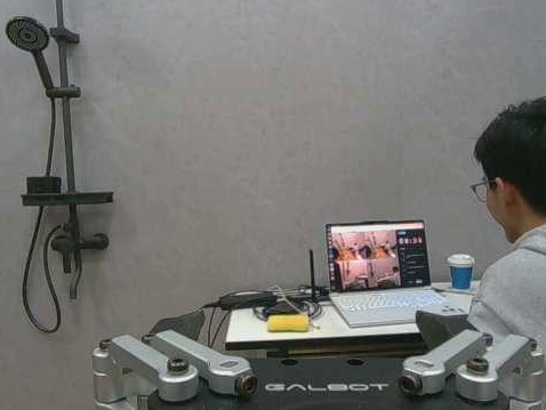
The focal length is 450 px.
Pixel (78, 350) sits 162.3 centimetres from the camera.
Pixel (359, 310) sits 127.5 centimetres from the camera.
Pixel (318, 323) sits 120.4 centimetres from the camera.
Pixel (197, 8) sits 154.4 centimetres from the camera.
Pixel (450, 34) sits 156.3 centimetres from the camera.
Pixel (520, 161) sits 69.7 centimetres from the camera.
